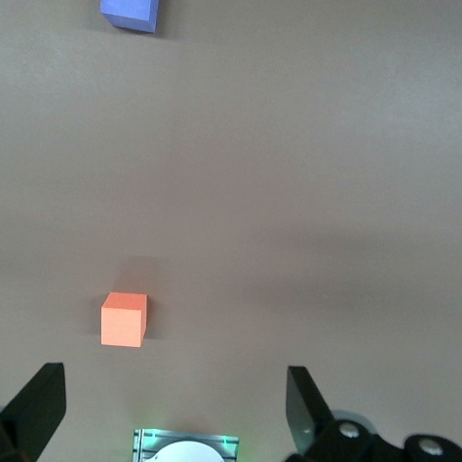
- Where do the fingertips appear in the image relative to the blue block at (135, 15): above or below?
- The fingertips appear below the blue block at (135, 15) in the image.
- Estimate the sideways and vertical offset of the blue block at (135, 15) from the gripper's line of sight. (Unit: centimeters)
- Aiming the tool tip at the blue block at (135, 15) without moving forward requires 6.9 centimetres left and 29.0 centimetres up.
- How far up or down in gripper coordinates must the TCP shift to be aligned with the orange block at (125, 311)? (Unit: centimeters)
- In the gripper's own frame, the vertical correction needed to align with the orange block at (125, 311) is 10.0 centimetres down.
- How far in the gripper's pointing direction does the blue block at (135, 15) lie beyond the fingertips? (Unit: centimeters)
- Counting only the direction the gripper points, the blue block at (135, 15) is ahead of the jaw tips by 32.4 centimetres.
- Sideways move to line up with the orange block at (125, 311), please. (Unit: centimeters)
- The left/right displacement of the orange block at (125, 311) relative to the tool tip is 10.3 centimetres left.
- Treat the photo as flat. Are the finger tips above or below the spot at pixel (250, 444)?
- In the photo, the finger tips are above the spot at pixel (250, 444).
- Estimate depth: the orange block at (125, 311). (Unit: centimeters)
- Looking through the camera, the orange block at (125, 311) is about 56.3 centimetres away.
